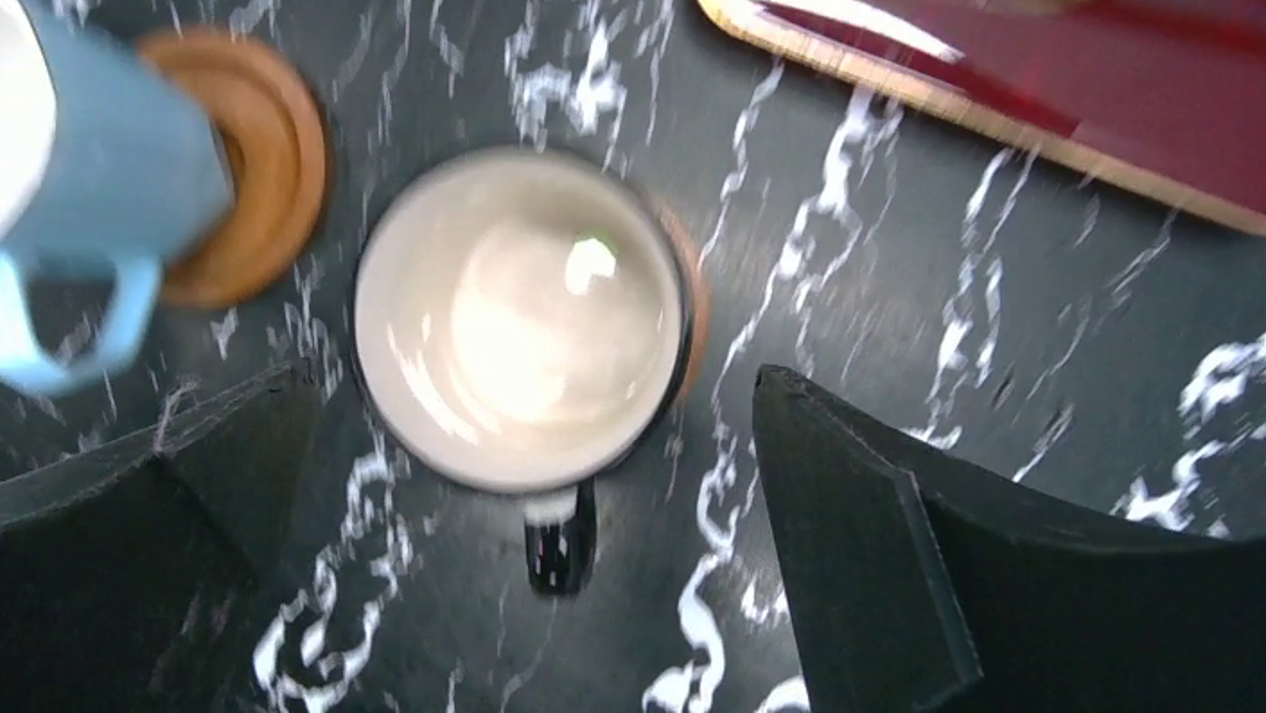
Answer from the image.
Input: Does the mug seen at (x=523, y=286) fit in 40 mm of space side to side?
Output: no
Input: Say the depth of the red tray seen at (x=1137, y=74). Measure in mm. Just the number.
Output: 279
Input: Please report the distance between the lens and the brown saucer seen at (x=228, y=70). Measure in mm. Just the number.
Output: 308
